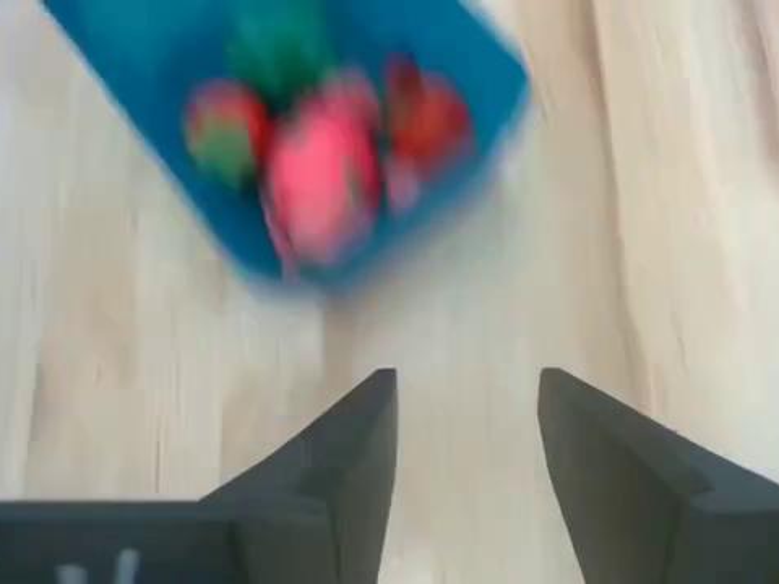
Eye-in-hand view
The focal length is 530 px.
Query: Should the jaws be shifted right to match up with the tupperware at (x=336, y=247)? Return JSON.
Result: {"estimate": false}
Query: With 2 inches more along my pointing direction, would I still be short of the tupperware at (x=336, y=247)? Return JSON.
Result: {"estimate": true}
